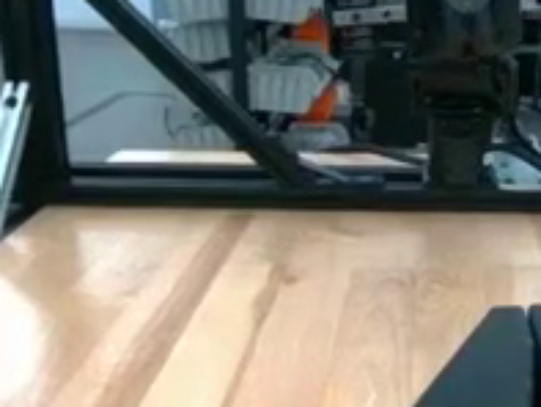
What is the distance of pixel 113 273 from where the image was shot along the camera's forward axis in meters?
0.649

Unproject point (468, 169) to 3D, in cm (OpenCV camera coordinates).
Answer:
(16.9, -2.9, 73.6)

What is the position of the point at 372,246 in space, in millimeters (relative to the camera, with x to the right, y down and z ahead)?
(80, 32, 674)

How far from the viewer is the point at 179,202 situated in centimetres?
78.8

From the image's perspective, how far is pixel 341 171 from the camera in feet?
2.631

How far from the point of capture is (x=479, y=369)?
0.083 meters

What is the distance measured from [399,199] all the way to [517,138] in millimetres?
118

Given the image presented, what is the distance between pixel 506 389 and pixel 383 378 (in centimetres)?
41.4

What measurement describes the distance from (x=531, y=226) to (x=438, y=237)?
0.262 feet

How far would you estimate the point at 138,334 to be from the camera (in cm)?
55.6

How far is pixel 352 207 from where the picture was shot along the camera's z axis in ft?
2.491

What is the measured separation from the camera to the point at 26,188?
31.20 inches

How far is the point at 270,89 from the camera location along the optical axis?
2904 mm

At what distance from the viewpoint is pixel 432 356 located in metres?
0.502

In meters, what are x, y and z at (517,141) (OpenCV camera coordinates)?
(0.218, -0.054, 0.754)
